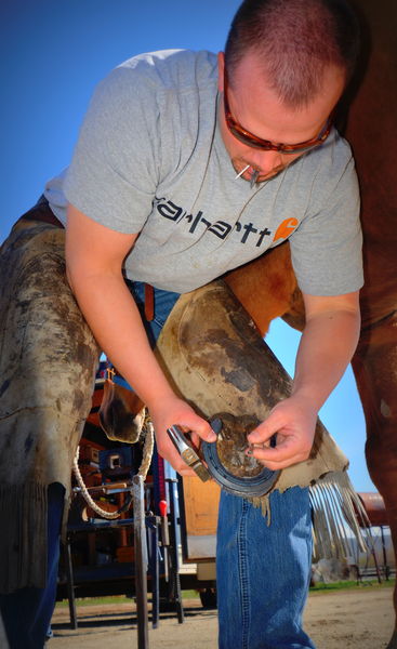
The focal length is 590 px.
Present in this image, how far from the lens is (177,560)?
4.54 metres

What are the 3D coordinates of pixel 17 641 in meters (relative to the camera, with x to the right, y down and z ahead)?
(-0.33, 0.59, 1.08)

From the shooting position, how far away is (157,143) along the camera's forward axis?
1.18 m

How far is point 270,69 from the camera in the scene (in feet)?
3.35

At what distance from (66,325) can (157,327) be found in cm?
33

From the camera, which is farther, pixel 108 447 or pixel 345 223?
pixel 108 447

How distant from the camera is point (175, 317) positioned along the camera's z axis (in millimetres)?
1554

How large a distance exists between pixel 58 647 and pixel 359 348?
2430 mm

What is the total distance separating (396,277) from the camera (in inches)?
80.8

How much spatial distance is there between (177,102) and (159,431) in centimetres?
67

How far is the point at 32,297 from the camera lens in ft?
4.40

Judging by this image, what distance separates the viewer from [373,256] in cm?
197

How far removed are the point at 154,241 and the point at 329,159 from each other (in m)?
0.45

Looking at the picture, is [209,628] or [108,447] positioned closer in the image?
[209,628]

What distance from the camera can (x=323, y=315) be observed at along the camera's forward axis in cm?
139

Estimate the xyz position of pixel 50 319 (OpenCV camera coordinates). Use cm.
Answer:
(-33, -1, 132)

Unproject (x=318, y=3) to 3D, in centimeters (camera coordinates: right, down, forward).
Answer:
(22, -58, 106)

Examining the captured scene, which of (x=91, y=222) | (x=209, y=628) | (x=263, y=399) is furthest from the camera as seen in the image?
(x=209, y=628)

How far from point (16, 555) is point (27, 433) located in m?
0.23

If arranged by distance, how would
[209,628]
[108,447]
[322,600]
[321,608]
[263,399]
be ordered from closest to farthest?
1. [263,399]
2. [209,628]
3. [321,608]
4. [322,600]
5. [108,447]

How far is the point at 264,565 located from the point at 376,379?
42.1 inches

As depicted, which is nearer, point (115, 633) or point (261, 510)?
point (261, 510)

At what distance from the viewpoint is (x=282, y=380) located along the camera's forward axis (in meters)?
1.42
